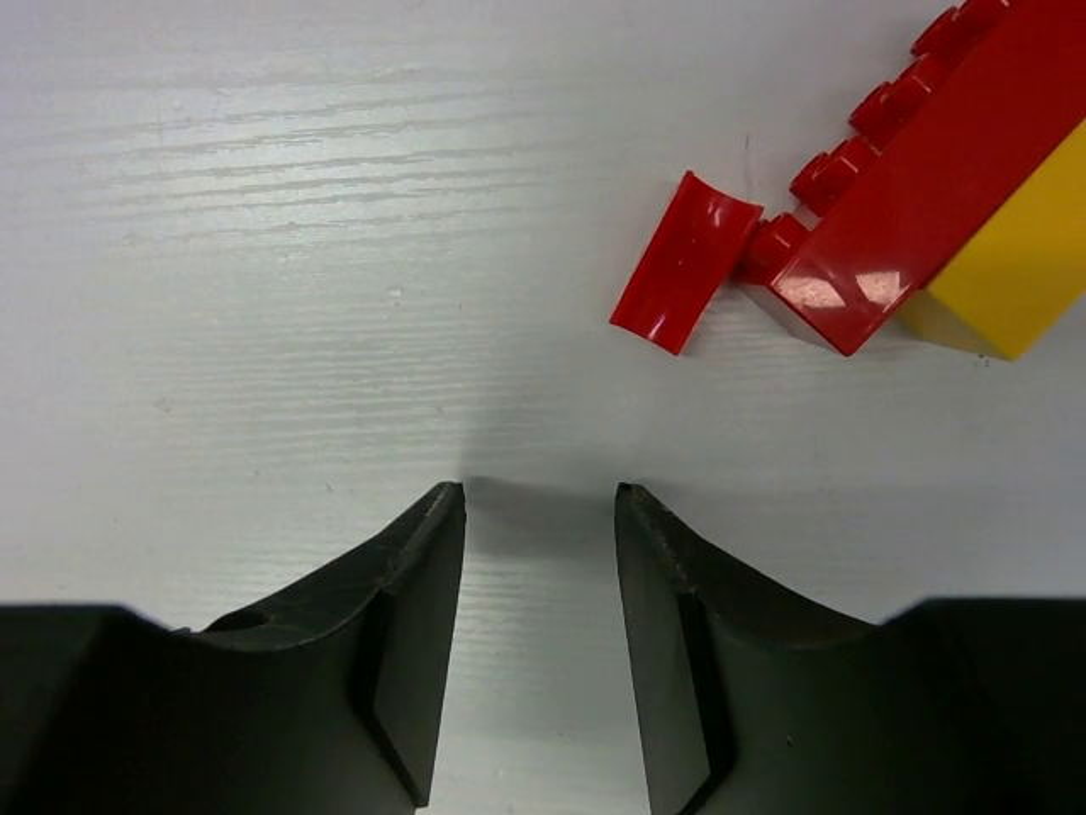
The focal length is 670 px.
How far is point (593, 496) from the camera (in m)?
0.151
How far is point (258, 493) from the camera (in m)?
0.160
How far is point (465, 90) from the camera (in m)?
0.137
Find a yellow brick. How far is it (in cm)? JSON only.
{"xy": [1015, 275], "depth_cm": 10.4}
